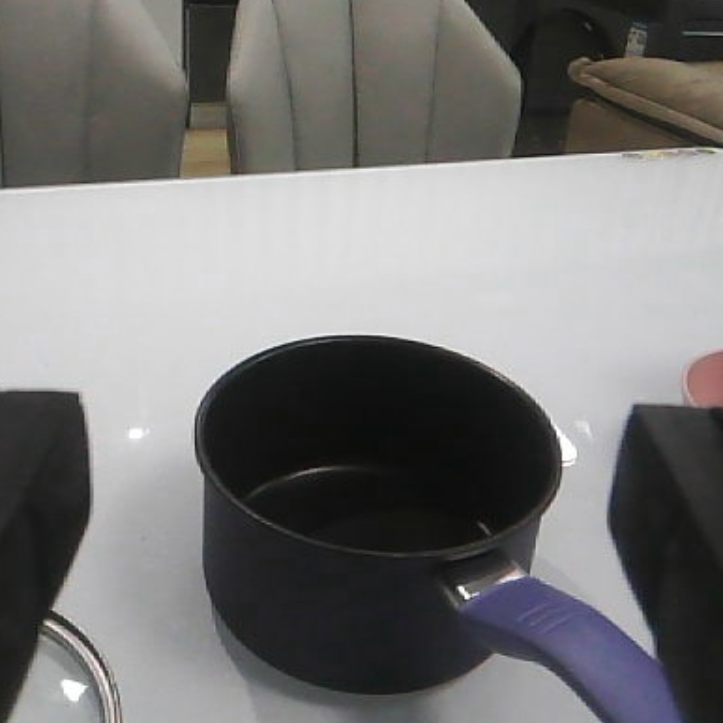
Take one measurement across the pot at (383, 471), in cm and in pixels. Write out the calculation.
Real size ≈ 15.7 cm
Opposite edges: (422, 688), (475, 363)
Size in the image = sqrt((475 - 422)^2 + (688 - 363)^2) = 329 px
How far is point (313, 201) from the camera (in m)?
0.916
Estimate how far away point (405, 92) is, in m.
1.444
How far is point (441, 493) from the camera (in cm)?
50.4
